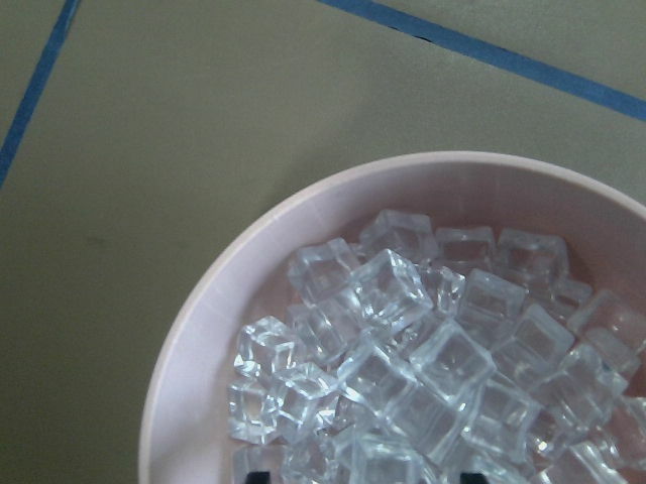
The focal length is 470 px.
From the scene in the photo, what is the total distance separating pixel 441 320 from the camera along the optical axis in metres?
0.19

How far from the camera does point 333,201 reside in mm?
162

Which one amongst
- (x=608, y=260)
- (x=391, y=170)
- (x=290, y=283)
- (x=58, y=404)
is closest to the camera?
(x=391, y=170)

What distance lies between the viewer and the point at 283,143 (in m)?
0.25

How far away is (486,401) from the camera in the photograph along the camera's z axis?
0.595 feet

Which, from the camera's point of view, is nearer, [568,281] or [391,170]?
[391,170]

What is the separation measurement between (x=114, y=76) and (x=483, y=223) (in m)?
0.21

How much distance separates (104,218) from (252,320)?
0.12 meters

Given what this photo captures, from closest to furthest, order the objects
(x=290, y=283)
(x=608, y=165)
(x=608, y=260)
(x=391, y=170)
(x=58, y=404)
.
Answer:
(x=391, y=170) → (x=608, y=260) → (x=290, y=283) → (x=608, y=165) → (x=58, y=404)

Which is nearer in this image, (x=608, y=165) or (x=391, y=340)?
(x=391, y=340)

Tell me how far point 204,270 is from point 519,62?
19.9 cm

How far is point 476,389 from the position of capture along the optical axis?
0.18m

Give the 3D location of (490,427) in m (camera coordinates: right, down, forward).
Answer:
(0.064, 0.073, 0.181)

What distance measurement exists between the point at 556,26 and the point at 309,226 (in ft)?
0.58

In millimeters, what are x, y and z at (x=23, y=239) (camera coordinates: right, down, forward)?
(-169, -1, 262)

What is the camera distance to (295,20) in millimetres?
253

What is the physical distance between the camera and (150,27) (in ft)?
0.85

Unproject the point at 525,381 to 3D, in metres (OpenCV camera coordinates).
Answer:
(0.078, 0.055, 0.181)

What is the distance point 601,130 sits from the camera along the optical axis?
0.780 feet

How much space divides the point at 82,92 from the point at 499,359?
0.26 metres

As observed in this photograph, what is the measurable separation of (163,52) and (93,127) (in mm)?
57

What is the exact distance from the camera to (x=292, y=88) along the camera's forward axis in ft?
0.83

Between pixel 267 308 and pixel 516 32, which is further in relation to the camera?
pixel 516 32
